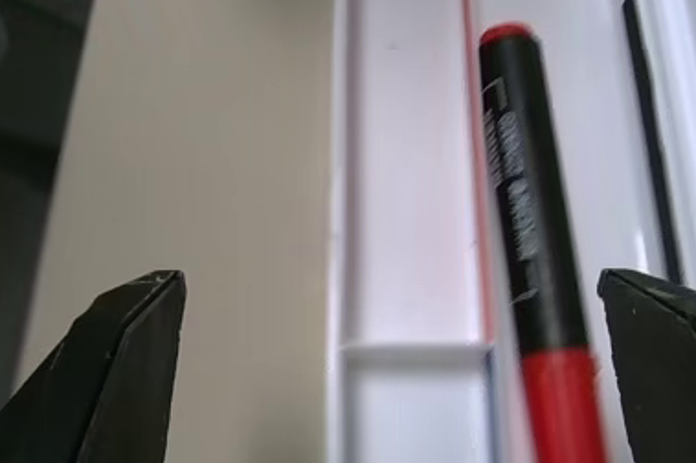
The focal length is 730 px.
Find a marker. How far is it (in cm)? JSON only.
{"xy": [516, 107], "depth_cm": 18.7}
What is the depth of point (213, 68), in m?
0.21
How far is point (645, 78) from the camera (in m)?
0.20
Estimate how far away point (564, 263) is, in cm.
17.1
